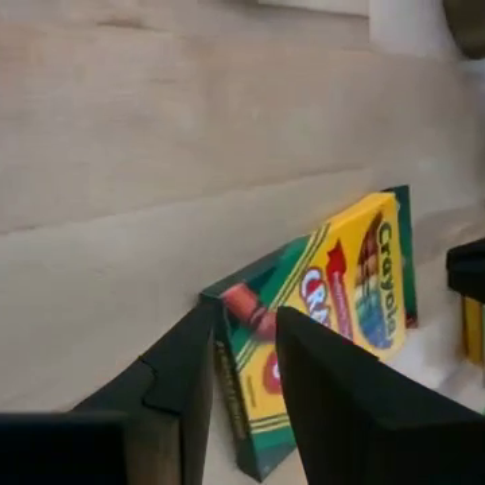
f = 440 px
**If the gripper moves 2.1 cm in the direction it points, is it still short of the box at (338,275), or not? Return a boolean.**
true

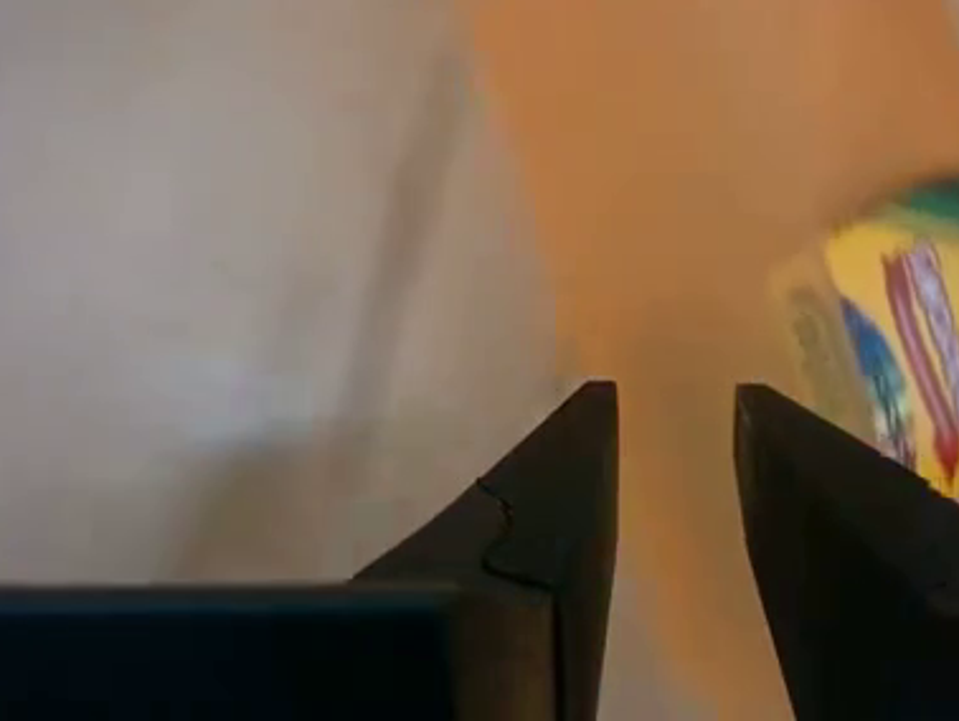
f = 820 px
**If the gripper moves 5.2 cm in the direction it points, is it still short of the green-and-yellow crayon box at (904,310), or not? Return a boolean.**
true

